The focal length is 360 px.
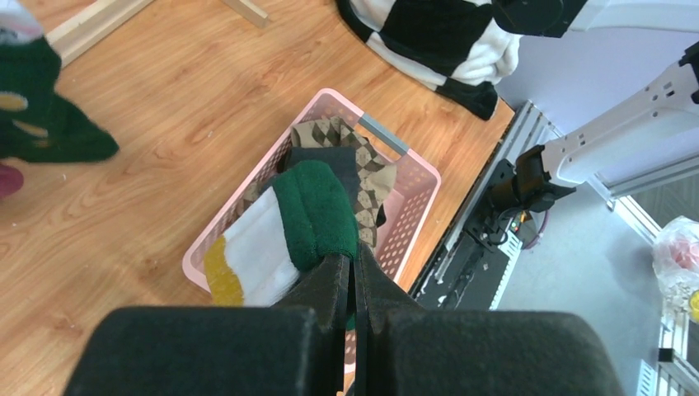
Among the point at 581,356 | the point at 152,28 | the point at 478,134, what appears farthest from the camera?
the point at 478,134

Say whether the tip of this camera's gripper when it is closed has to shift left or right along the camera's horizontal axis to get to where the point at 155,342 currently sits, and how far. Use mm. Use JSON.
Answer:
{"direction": "left", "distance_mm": 18}

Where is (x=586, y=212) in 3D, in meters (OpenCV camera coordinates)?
(0.500, 0.023, 0.765)

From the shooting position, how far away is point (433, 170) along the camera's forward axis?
50.5 centimetres

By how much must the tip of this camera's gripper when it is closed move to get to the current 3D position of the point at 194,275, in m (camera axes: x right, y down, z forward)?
(-0.151, 0.051, 0.185)

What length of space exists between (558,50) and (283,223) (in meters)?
0.806

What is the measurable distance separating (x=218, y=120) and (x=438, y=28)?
15.01 inches

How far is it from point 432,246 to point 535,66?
0.497 metres

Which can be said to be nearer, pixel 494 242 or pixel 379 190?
pixel 379 190

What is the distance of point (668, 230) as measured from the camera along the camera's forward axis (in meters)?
0.778

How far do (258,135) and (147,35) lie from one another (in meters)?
0.200

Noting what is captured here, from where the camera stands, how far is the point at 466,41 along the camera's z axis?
0.595 m

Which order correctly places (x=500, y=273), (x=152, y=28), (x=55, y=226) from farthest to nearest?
1. (x=500, y=273)
2. (x=152, y=28)
3. (x=55, y=226)

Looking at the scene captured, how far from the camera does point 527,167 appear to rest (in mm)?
548

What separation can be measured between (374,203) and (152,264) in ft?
0.896

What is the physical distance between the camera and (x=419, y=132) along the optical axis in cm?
63.6

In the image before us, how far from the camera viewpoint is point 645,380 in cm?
66.5

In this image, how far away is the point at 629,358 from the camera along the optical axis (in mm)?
668

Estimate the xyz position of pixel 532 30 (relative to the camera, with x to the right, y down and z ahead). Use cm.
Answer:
(13.0, -12.7, 26.1)

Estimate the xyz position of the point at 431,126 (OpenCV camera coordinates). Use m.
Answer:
(0.139, -0.138, 0.653)

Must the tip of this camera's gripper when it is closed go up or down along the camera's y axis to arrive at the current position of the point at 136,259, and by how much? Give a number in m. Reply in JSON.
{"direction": "down", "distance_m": 0.045}

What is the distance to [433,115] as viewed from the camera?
26.19 inches

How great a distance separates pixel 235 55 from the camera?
1.738ft

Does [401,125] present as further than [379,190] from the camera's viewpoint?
Yes

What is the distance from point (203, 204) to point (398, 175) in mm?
273

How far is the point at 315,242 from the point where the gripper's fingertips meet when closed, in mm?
29

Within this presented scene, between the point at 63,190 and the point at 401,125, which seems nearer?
the point at 63,190
